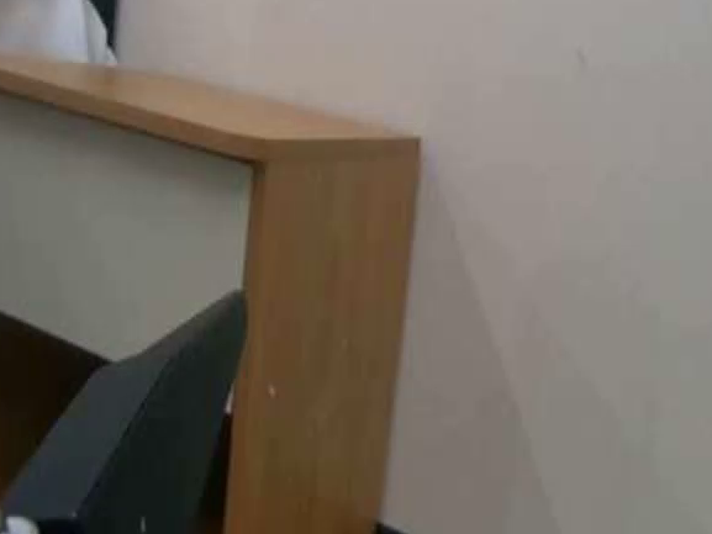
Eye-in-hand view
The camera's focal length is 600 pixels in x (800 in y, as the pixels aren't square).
Guess how far the spot at pixel x=99, y=463 is from the lens.
85mm
Does the spot at pixel x=581, y=505 or the spot at pixel x=110, y=423 sit farther from the camera?
The spot at pixel x=581, y=505
Which sits further from the lens, the spot at pixel x=19, y=80 or the spot at pixel x=317, y=486?
The spot at pixel x=317, y=486
what depth is the spot at pixel x=190, y=361 at
107mm
Range to the spot at pixel x=128, y=236?
502mm
Can you measure the spot at pixel x=99, y=463 to the spot at pixel x=19, y=80?
505mm
